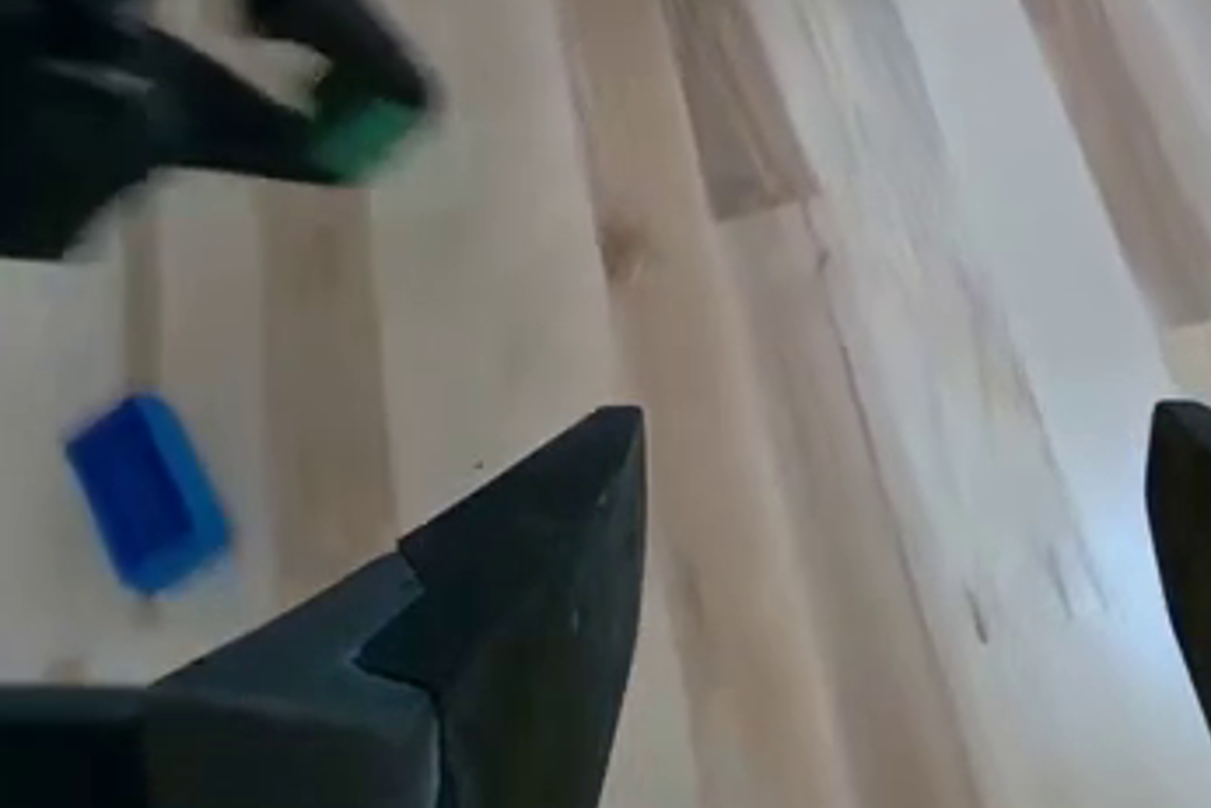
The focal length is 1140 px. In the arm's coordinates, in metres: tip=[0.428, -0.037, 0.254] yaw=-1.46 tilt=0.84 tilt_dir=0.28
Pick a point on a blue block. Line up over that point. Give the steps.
Blue block: pixel (159, 519)
Where the gripper would land: (976, 713)
Offset right in the picture: about -0.268 m
Offset up in the picture: about 0.062 m
Picture right, in the arm's axes = (cos(yaw), sin(yaw)) = (cos(-1.46), sin(-1.46)) = (0.111, -0.994)
Picture up, in the arm's axes = (-sin(yaw), cos(yaw)) = (0.994, 0.111)
Move = offset right * picture right + offset up * picture up = -0.268 * (0.111, -0.994) + 0.062 * (0.994, 0.111) = (0.032, 0.273) m
Target = tip + move = (0.428, -0.037) + (0.032, 0.273) = (0.460, 0.236) m
Length of the move = sqrt(0.032^2 + 0.273^2) = 0.275 m
Lined up to begin with (within 0.02 m)? 0.275 >= 0.02, so no
